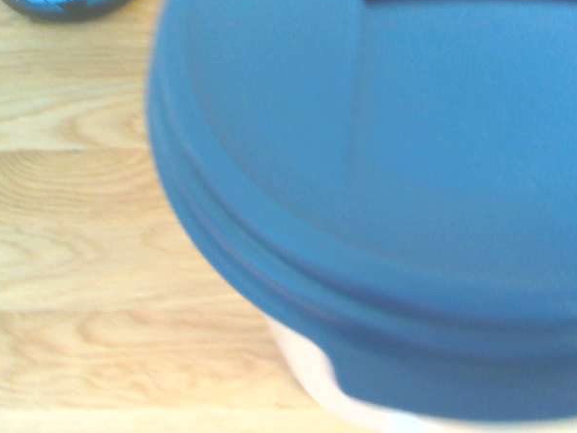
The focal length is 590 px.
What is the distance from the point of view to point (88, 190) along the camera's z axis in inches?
13.18

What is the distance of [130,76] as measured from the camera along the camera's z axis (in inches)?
14.50

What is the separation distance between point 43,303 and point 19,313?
12 mm

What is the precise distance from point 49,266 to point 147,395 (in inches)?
3.54

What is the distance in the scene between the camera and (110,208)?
32.9cm

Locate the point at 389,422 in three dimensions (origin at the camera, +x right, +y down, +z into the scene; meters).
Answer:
(0.045, 0.092, 0.264)

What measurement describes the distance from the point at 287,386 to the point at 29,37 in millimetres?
281

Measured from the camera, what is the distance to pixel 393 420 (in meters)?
0.263

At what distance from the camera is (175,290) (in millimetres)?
306

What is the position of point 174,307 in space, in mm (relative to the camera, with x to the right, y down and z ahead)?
(-58, 47, 302)

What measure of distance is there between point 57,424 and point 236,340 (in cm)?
9.2

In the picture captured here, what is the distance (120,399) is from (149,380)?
16mm

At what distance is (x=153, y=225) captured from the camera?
322mm

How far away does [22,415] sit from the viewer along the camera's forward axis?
0.284m

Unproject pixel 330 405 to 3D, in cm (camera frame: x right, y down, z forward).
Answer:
(1.9, 8.6, 27.0)

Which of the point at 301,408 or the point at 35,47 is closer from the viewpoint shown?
the point at 301,408

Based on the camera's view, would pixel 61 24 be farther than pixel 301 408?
Yes

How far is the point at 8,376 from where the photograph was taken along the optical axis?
0.292 metres

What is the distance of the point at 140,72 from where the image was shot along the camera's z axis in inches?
14.52

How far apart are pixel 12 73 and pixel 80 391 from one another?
0.690 feet
